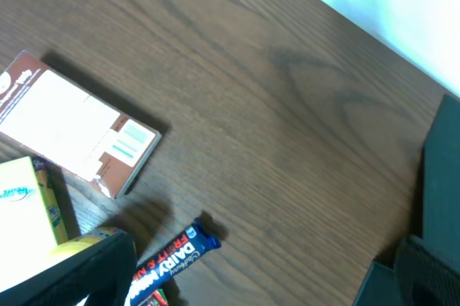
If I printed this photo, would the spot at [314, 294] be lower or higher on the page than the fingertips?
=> lower
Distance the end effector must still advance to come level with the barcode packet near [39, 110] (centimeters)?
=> 18.2 centimeters
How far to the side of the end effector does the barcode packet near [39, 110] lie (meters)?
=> left 0.210 meters
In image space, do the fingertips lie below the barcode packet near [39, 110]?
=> yes
